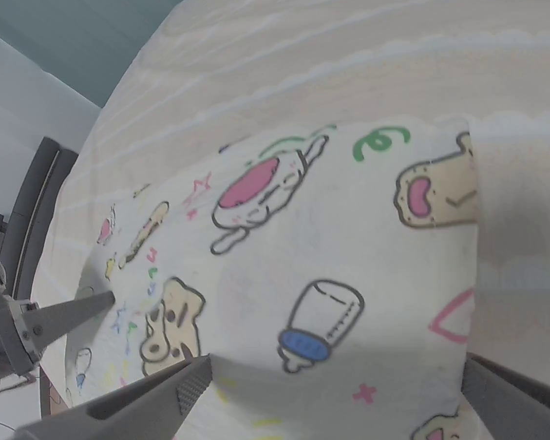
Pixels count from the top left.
Would pixel x=160, y=41 be farther from the viewpoint than pixel x=243, y=117? Answer yes or no.
Answer: Yes.
Looking at this photo, is pixel x=147, y=82 farther from the camera than pixel x=377, y=66? Answer yes or no.
Answer: Yes.
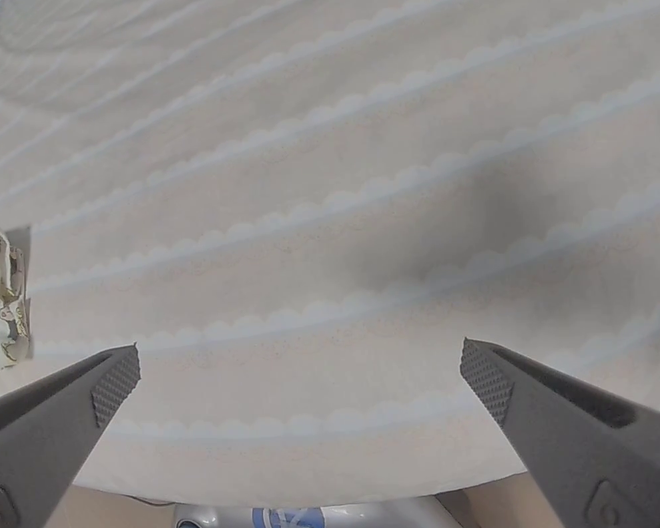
Would pixel x=189, y=43 be farther from the viewpoint than pixel x=400, y=145? Answer yes or no.
Answer: Yes.
Looking at this photo, is pixel x=518, y=257 farther from the camera than pixel x=9, y=293? Answer yes or no.
Answer: No.
